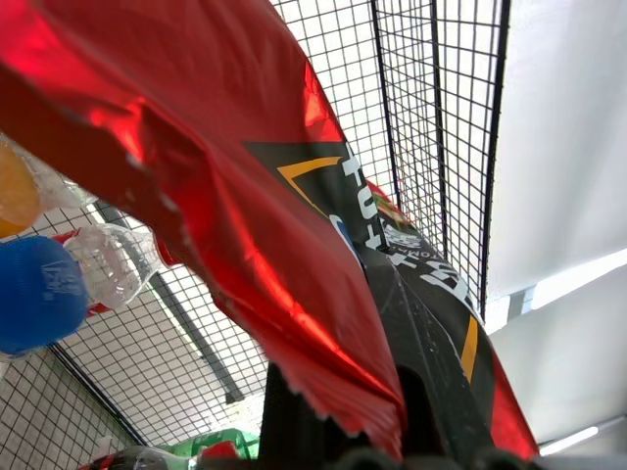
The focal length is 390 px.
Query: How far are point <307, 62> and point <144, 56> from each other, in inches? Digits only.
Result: 1.8
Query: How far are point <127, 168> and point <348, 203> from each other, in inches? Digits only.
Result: 2.5
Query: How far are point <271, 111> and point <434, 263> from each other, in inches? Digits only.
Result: 2.6
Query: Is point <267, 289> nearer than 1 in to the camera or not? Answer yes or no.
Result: no
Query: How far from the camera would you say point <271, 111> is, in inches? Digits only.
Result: 3.7
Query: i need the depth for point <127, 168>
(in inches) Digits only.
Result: 2.3
